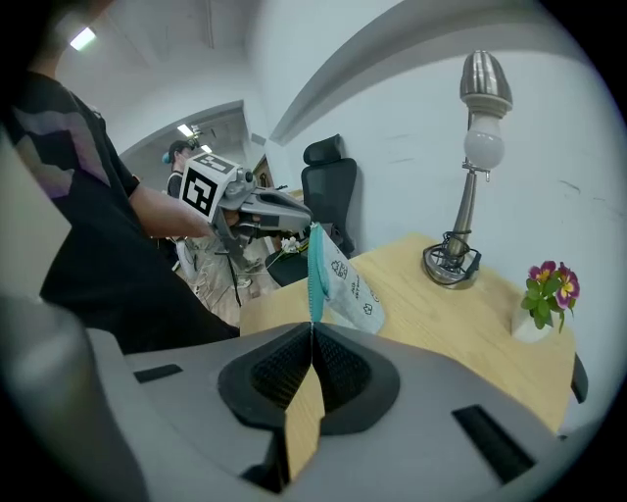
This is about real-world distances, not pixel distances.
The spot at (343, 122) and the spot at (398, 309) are 38.9 inches apart.
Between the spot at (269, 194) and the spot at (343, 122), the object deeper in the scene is the spot at (343, 122).
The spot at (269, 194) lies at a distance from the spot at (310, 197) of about 36.9 inches.
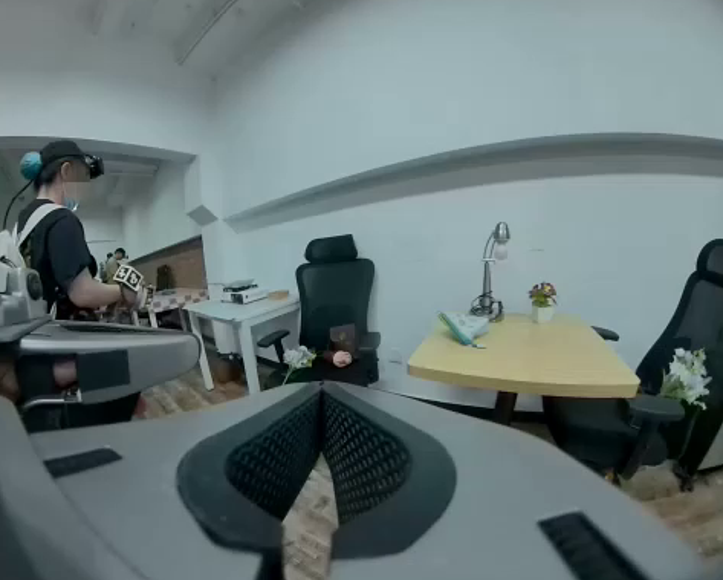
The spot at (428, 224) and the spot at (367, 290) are 20.6 inches apart.
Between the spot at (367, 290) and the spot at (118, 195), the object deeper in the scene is the spot at (118, 195).
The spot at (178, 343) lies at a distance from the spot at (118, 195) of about 260.6 inches.
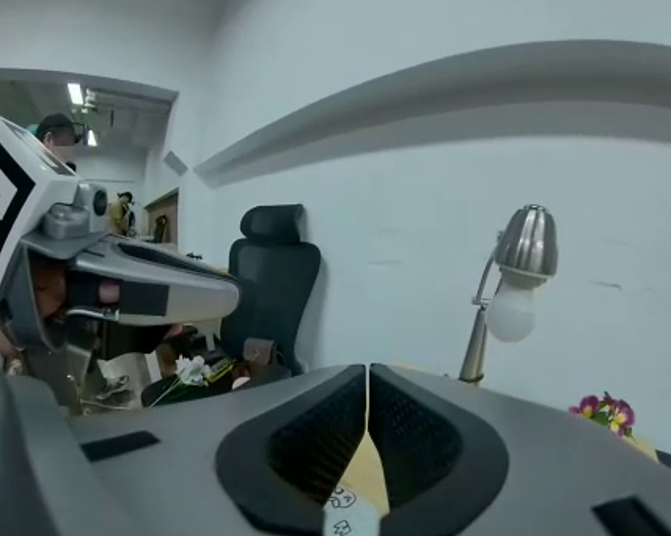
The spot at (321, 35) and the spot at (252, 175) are 33.2 inches apart.
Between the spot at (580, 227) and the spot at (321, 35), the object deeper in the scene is the spot at (321, 35).
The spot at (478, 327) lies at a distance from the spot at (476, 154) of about 18.3 inches.
